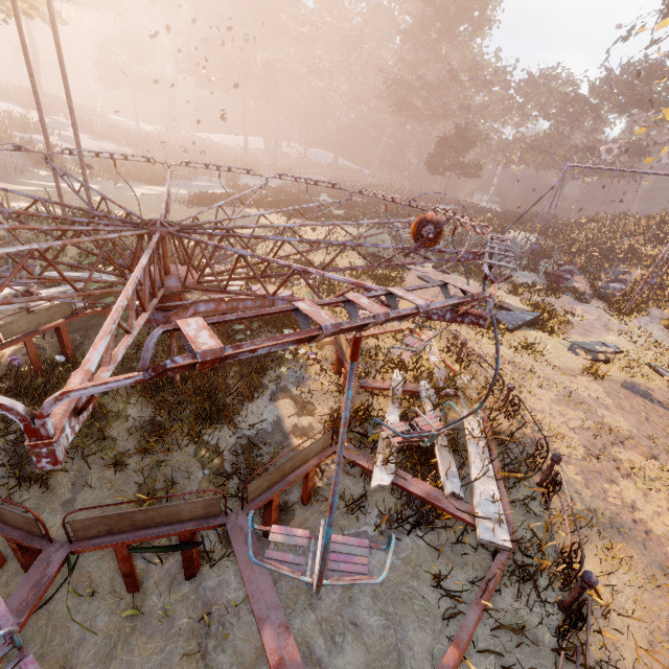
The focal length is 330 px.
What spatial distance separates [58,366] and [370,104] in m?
75.1

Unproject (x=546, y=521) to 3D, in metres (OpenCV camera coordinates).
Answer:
(3.36, 2.97, 5.32)

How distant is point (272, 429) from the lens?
21.6 ft

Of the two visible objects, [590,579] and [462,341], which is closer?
[590,579]

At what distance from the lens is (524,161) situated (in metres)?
54.4

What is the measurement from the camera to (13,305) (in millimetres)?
7719

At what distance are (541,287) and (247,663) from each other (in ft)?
63.5

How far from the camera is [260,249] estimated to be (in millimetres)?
16312

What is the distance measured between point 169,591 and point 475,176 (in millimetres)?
46926

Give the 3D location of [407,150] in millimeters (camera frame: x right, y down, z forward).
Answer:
(12984, -32973, 59781)

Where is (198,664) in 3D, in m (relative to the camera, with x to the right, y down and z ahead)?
(-1.47, 3.56, 3.61)

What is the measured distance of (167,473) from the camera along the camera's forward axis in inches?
218

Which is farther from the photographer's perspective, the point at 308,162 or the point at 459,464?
the point at 308,162

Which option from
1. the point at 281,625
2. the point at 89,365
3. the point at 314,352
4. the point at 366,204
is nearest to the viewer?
the point at 89,365

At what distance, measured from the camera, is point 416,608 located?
4.08m

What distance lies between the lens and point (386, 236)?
69.9 feet

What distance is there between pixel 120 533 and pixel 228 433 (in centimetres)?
214

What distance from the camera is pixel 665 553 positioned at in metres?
5.07

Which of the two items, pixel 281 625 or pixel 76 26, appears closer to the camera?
pixel 281 625

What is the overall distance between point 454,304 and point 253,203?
968 inches

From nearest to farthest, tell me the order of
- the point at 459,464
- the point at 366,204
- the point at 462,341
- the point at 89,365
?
the point at 89,365, the point at 459,464, the point at 462,341, the point at 366,204

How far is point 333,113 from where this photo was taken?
78.4 m

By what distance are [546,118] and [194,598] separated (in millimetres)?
62184
